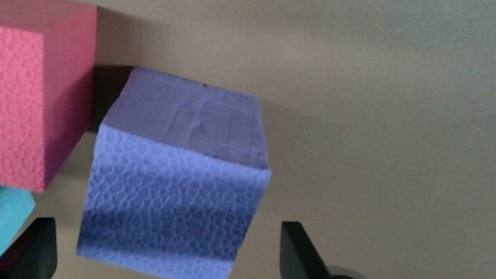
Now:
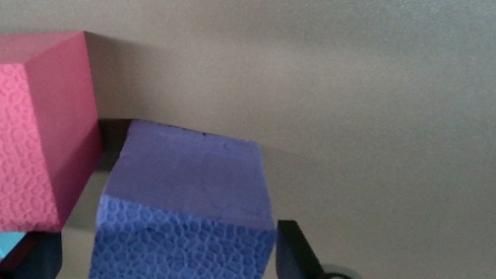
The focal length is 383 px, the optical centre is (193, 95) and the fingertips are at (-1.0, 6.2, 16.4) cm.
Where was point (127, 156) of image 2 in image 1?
[127, 95]
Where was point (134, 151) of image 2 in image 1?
[134, 92]
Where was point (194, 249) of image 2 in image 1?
[189, 184]
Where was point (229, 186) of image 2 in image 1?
[226, 131]
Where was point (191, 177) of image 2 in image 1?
[189, 120]
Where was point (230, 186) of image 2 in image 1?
[227, 131]
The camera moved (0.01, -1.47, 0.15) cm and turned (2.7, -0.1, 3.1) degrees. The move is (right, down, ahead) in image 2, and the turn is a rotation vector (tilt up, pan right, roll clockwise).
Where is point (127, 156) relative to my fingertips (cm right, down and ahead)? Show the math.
Match in image 1: (127, 95)
Lens distortion: small
Without the rotation = (127, 95) rotated by (-2.7, 0.1, -3.1) degrees = (128, 117)
Disparity in y = 117 - 156 = -39 px
Pixels from centre = 117 - 95 = 22 px
Depth = (focal length · move down - pixels from centre · move ahead) / disparity = (383 · (-1.47) - 22 · 0.15) / (-39) = (-563.01 - 3.3) / (-39) = -566.31 / (-39) = 14.5 cm
Right of the camera = (x - centre x) · depth / focal length = (127 - 193) · 14.5 / 383 = -2.5 cm
Down from the camera = (y - centre y) · depth / focal length = (156 - 95) · 14.5 / 383 = 2.3 cm
Offset = (right, down, depth) - fingertips = (-2.5, 2.3, 14.5) - (-1.0, 6.2, 16.4) = (-1.5, -3.9, -1.9) cm
Would the fingertips close on that exact spot? no
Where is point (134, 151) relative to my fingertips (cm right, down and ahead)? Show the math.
Match in image 1: (134, 92)
Lens distortion: small
Without the rotation = (134, 92) rotated by (-2.7, 0.1, -3.1) degrees = (135, 113)
Disparity in y = 113 - 151 = -38 px
Pixels from centre = 113 - 95 = 18 px
Depth = (focal length · move down - pixels from centre · move ahead) / disparity = (383 · (-1.47) - 18 · 0.15) / (-38) = (-563.01 - 2.7) / (-38) = -565.71 / (-38) = 14.9 cm
Right of the camera = (x - centre x) · depth / focal length = (134 - 193) · 14.9 / 383 = -2.3 cm
Down from the camera = (y - centre y) · depth / focal length = (151 - 95) · 14.9 / 383 = 2.2 cm
Offset = (right, down, depth) - fingertips = (-2.3, 2.2, 14.9) - (-1.0, 6.2, 16.4) = (-1.3, -4.0, -1.5) cm
Would the fingertips close on that exact spot? no
